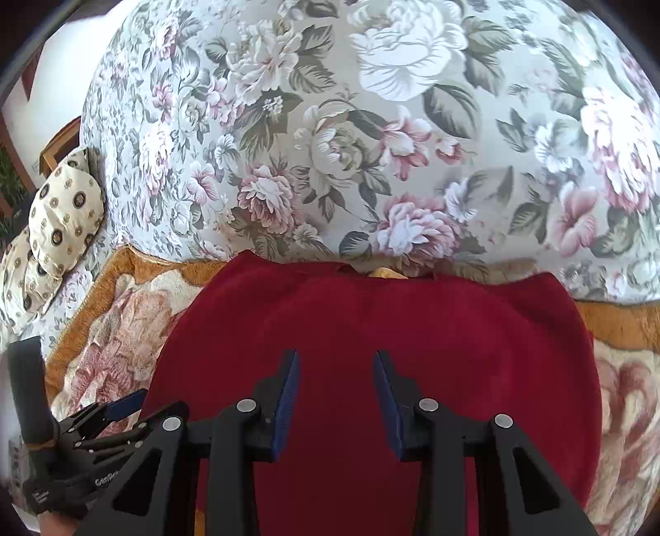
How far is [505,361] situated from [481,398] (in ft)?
0.113

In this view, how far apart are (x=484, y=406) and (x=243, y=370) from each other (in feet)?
0.597

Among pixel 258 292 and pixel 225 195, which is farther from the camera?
pixel 225 195

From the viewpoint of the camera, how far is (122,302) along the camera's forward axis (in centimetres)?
34.8

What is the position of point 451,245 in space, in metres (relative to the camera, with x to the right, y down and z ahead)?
(0.104, -0.042, 0.205)

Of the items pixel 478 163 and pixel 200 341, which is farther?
pixel 200 341

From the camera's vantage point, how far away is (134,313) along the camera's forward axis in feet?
1.084

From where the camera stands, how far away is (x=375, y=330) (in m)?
0.187

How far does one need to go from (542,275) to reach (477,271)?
6.6 centimetres

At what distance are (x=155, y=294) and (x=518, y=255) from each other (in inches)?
18.51

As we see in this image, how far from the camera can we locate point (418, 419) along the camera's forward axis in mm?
72

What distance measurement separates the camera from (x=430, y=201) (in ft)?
0.622

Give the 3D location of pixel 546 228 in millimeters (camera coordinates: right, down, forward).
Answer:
(180, -54, 153)

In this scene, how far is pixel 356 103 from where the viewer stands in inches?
6.74

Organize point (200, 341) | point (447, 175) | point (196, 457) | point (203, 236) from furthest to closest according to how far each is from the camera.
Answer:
1. point (203, 236)
2. point (200, 341)
3. point (447, 175)
4. point (196, 457)

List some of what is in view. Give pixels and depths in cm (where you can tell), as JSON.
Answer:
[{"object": "floral cushion", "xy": [371, 124], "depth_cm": 17.6}, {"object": "garment", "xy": [371, 330], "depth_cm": 18.7}, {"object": "cream patterned pillow", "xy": [62, 223]}]

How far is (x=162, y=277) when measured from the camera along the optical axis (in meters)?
0.338

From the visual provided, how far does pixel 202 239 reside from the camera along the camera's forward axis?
0.330 metres
